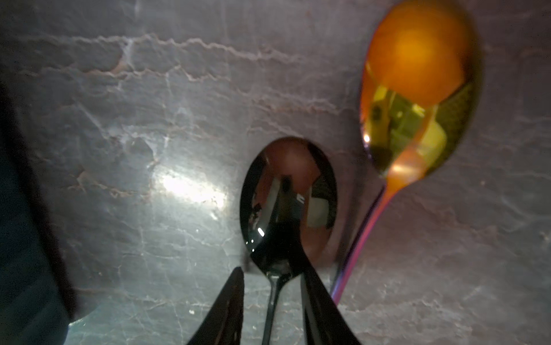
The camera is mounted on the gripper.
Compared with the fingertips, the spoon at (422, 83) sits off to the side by 45 millimetres to the right.
